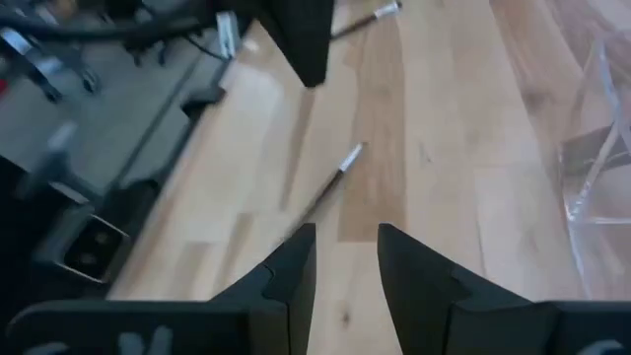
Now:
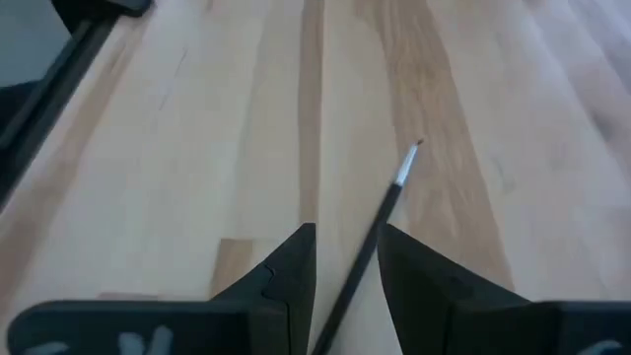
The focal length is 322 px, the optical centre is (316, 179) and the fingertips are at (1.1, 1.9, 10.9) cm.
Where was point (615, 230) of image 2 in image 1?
[511, 181]
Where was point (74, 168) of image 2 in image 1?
[181, 191]
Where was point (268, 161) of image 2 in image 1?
[269, 169]
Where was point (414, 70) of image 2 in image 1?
[375, 93]
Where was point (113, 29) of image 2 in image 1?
[203, 114]
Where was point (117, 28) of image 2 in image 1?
[206, 112]
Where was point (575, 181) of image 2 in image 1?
[487, 149]
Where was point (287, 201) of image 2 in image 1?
[274, 188]
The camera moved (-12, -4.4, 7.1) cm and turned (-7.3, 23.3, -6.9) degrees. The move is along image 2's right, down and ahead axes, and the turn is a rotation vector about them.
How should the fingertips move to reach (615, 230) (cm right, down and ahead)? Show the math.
In image 1: (511, 181)
Lens distortion: small
With the camera's turn undone = (511, 181) rotated by (7.3, -23.3, 6.9) degrees = (362, 155)
Parallax in x = 362 - 615 = -253 px
Pixels from centre = 362 - 316 = 46 px
Depth = (focal length · move right - pixels from centre · move ahead) / parallax = (322 · (-12) - 46 · 7.1) / (-253) = (-3864 - 326.6) / (-253) = -4190.6 / (-253) = 16.6 cm
Right of the camera ≈ 15.7 cm
Down from the camera ≈ 2.7 cm
Offset = (right, down, depth) - fingertips = (15.7, 2.7, 16.6) - (1.1, 1.9, 10.9) = (14.6, 0.8, 5.7) cm
Is that point where the fingertips would close? no
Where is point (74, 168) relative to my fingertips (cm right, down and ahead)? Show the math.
In image 1: (181, 191)
Lens distortion: small
With the camera's turn undone = (181, 191) rotated by (7.3, -23.3, 6.9) degrees = (-18, 115)
Parallax in x = -18 - 74 = -92 px
Pixels from centre = -18 - 316 = -334 px
Depth = (focal length · move right - pixels from centre · move ahead) / parallax = (322 · (-12) - (-334) · 7.1) / (-92) = (-3864 - (-2371.4)) / (-92) = -1492.6 / (-92) = 16.2 cm
Right of the camera ≈ -12.4 cm
Down from the camera ≈ -0.6 cm
Offset = (right, down, depth) - fingertips = (-12.4, -0.6, 16.2) - (1.1, 1.9, 10.9) = (-13.5, -2.5, 5.3) cm
Is that point where the fingertips would close? no
